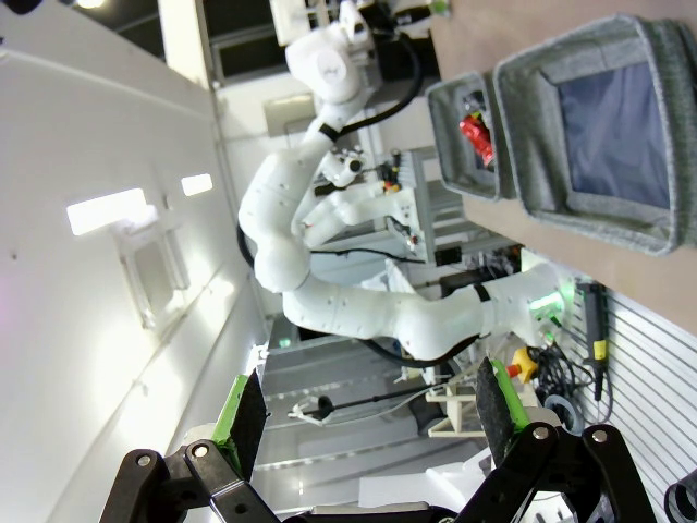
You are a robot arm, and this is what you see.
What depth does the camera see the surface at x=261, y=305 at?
Approx. 5.626 m.

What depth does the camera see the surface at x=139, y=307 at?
Approx. 2.445 m.

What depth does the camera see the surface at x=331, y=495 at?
Approx. 3.594 m.

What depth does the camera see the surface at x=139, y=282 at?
Approx. 2.473 m.

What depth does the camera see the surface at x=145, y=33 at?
Approx. 4.508 m.

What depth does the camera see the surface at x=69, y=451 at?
Approx. 1.403 m.

